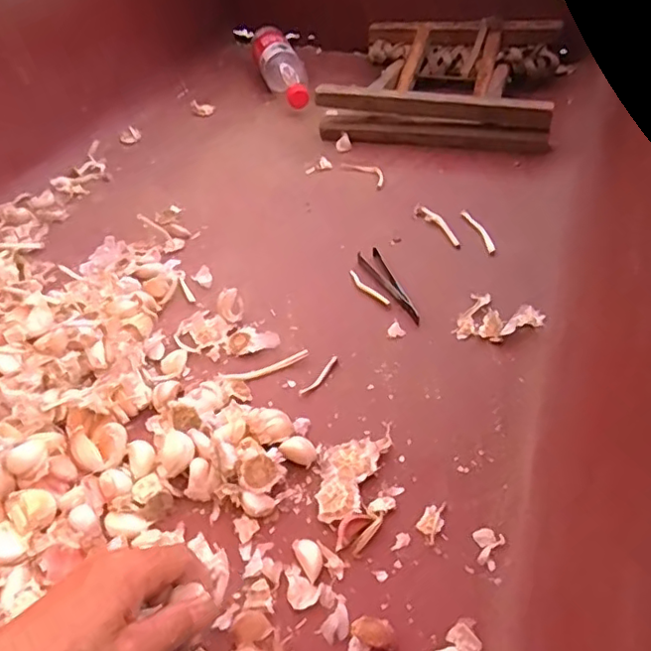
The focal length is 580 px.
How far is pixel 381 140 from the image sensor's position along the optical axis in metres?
0.790

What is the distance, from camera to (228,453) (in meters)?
0.400

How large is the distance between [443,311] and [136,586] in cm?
34.8

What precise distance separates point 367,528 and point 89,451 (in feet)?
0.693

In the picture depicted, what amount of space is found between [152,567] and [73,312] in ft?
0.938

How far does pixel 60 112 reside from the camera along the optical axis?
748 millimetres

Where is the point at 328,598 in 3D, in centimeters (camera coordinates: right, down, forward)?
(0.2, 16.9, 36.0)

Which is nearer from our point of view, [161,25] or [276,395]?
[276,395]

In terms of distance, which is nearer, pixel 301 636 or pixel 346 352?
pixel 301 636

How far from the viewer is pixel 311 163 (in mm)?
767

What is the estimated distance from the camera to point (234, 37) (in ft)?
3.498

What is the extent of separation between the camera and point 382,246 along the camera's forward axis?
2.028ft

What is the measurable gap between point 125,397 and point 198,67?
696mm

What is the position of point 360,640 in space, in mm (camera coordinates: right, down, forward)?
(21, 184, 339)

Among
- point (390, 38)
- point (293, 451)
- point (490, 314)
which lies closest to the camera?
point (293, 451)

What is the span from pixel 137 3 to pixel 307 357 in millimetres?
655

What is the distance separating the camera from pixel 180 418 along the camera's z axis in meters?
0.440

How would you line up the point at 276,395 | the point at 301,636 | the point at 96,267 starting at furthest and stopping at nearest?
the point at 96,267 > the point at 276,395 > the point at 301,636

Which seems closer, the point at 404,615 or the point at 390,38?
the point at 404,615

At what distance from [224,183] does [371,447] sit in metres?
0.449

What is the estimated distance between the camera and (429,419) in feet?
1.479

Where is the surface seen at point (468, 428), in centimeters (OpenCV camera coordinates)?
(10.9, 7.8, 44.1)

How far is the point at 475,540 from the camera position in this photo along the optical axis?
379 millimetres
